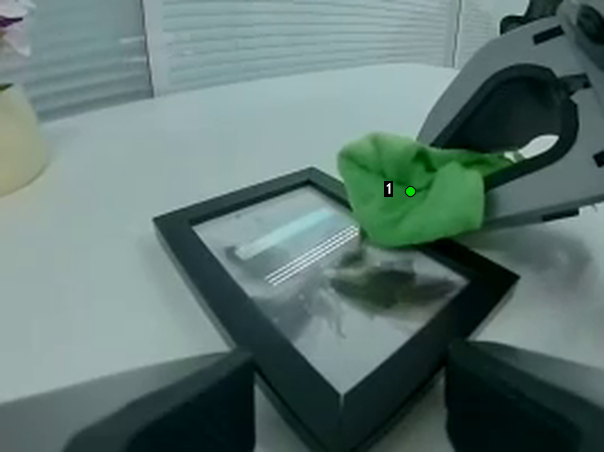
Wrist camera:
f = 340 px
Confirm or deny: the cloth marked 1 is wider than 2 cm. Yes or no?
yes
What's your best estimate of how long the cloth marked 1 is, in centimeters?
6.6 cm
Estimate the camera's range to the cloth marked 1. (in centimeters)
15.8 cm
